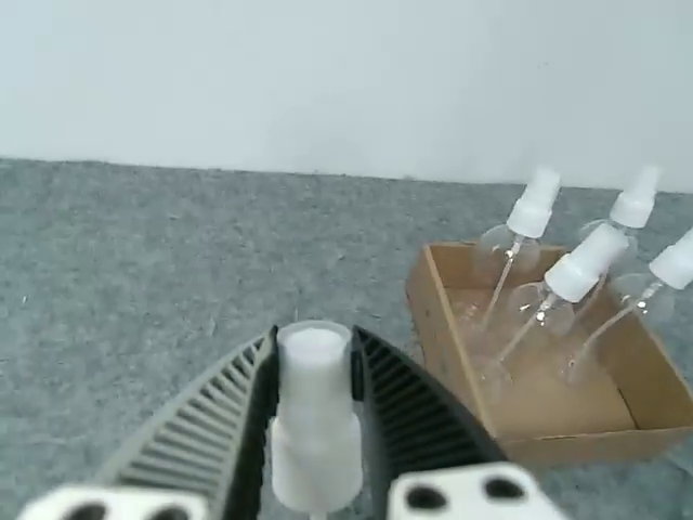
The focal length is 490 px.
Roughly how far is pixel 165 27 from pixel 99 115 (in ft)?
0.327

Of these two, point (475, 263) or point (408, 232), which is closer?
point (475, 263)

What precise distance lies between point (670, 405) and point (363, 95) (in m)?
0.342

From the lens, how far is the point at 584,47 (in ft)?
1.470

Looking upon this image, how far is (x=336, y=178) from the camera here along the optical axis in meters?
0.498

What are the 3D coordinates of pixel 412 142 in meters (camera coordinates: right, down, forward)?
(0.068, -0.120, 0.492)

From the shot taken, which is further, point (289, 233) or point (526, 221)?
point (289, 233)

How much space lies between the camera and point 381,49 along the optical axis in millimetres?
419

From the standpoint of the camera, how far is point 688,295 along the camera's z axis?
1.545ft

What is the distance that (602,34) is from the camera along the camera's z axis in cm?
44.1

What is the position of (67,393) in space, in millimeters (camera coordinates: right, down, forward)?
(-170, 81, 301)

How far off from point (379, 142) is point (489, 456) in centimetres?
43.0

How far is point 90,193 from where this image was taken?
0.421 metres

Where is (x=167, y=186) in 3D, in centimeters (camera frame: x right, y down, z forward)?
(-16.1, -6.8, 44.4)

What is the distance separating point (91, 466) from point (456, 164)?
0.420m

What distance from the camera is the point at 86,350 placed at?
0.322m

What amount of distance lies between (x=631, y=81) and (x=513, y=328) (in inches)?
13.20

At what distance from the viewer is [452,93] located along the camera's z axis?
46.0cm

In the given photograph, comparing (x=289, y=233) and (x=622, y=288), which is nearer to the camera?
(x=622, y=288)

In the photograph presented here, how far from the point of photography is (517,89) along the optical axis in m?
0.468

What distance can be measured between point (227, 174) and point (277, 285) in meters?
0.145
